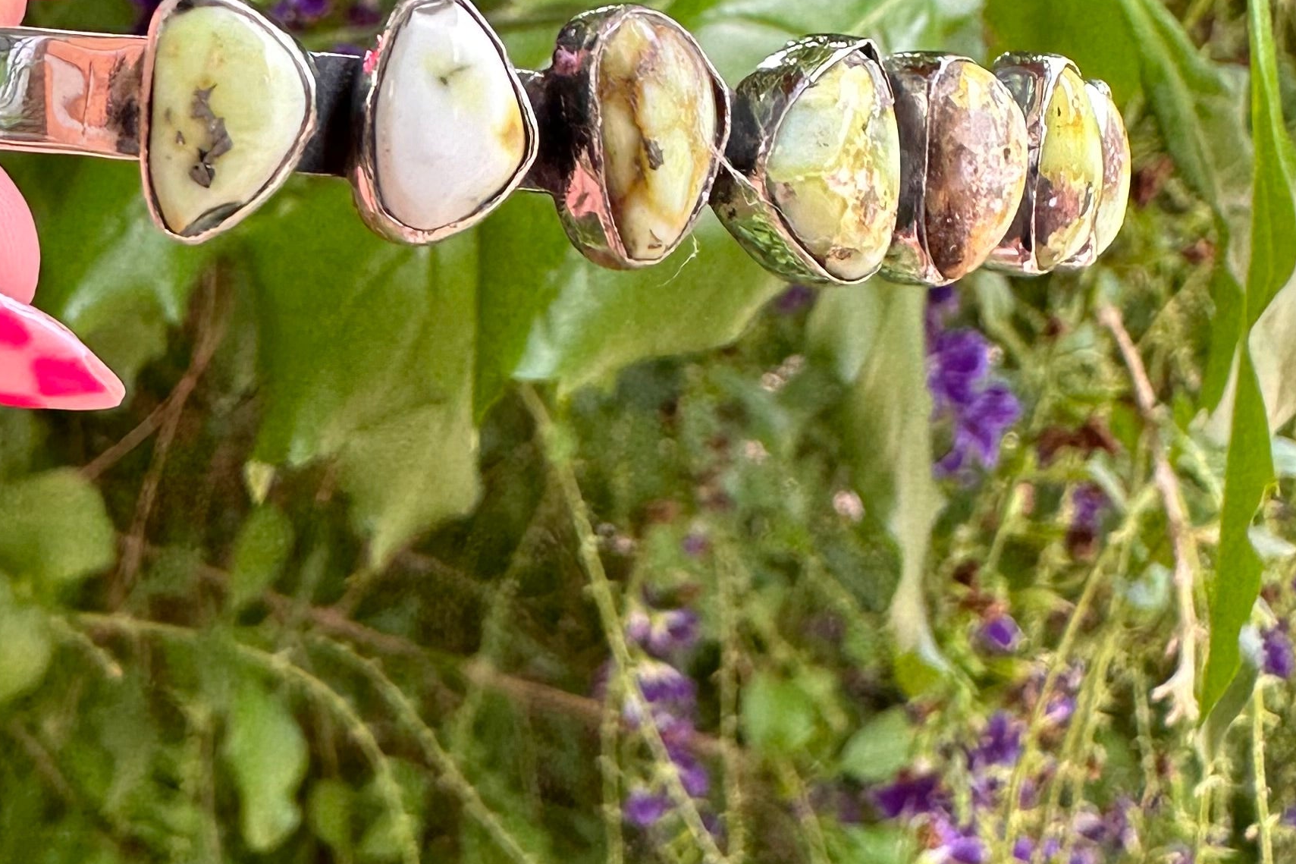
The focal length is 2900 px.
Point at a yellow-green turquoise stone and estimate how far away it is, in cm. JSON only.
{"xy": [656, 131], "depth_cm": 13.9}
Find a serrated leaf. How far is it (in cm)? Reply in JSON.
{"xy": [1255, 303], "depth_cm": 16.7}
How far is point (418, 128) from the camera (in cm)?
13.3
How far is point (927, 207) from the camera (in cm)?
14.8
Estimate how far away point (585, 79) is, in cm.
14.0
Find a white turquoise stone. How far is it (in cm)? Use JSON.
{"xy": [444, 119], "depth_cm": 13.4}
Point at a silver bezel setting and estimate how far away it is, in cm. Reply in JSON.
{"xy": [368, 122], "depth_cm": 13.4}
